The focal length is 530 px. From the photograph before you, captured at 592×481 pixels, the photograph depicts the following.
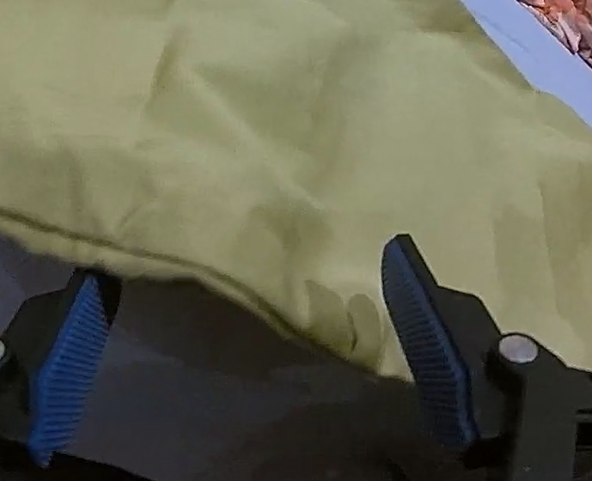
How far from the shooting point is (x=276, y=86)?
0.177 m

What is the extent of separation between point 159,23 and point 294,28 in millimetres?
69

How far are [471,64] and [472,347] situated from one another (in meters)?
0.257

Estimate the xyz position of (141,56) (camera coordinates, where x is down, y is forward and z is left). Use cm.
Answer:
(-5.3, 14.2, 4.5)

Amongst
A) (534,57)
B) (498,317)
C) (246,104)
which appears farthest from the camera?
(534,57)

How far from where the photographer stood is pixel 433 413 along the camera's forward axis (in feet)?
0.286

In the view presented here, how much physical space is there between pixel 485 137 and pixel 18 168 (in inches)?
8.60

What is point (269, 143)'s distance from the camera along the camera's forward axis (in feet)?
0.524

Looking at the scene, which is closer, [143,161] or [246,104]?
[143,161]

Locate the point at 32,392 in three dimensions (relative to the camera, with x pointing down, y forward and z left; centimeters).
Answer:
(2.5, 7.1, 3.9)

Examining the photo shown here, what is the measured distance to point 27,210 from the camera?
100 millimetres

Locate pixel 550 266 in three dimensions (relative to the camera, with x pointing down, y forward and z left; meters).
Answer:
(0.017, 0.223, -0.116)

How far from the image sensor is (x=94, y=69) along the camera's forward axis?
12.8 centimetres

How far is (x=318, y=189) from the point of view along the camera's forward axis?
164mm

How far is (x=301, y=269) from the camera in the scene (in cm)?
13.9

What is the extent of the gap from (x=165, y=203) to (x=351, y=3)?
18.7 centimetres

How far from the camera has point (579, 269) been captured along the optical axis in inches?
9.36

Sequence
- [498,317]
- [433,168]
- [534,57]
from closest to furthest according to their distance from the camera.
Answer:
1. [498,317]
2. [433,168]
3. [534,57]

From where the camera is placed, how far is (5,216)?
0.099 m

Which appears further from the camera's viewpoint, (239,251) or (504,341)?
(239,251)

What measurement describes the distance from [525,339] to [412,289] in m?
0.026

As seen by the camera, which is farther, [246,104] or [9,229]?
[246,104]

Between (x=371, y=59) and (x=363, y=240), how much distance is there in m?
0.105
